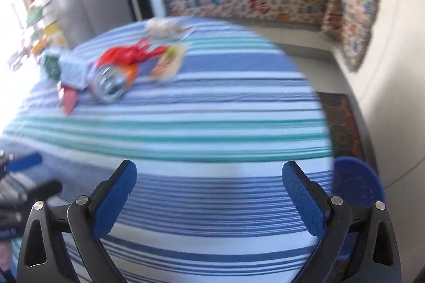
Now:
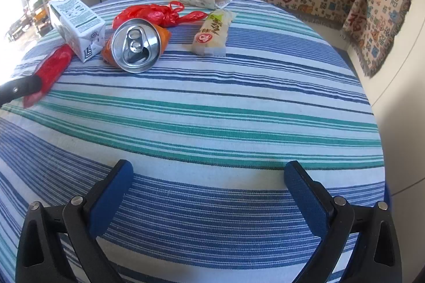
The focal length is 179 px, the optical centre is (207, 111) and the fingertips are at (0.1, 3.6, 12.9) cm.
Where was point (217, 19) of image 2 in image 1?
[171, 53]
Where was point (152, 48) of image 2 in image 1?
[121, 84]
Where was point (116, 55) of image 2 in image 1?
[97, 91]
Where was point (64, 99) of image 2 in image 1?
[65, 124]
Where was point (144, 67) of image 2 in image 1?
[116, 98]
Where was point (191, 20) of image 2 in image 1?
[156, 54]
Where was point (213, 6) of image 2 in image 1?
[175, 39]
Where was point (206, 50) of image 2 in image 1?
[161, 80]
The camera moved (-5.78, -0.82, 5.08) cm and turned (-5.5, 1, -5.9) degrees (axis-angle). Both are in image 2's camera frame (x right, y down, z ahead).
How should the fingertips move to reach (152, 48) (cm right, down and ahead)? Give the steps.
In image 1: (121, 84)
Lens distortion: too large to triangulate
Estimated depth ≈ 15.6 cm
Right of the camera ≈ -5.2 cm
Down from the camera ≈ -6.0 cm
From the fingertips = (right, down, depth) - fingertips = (-5.2, -6.0, 15.6) - (0.1, 3.6, 12.9) = (-5.3, -9.6, 2.7) cm
Between the fingers? no
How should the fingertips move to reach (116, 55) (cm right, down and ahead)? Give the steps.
In image 1: (97, 91)
Lens distortion: too large to triangulate
Estimated depth ≈ 14.7 cm
Right of the camera ≈ -8.5 cm
Down from the camera ≈ -5.3 cm
From the fingertips = (right, down, depth) - fingertips = (-8.5, -5.3, 14.7) - (0.1, 3.6, 12.9) = (-8.6, -8.9, 1.8) cm
Between the fingers? no
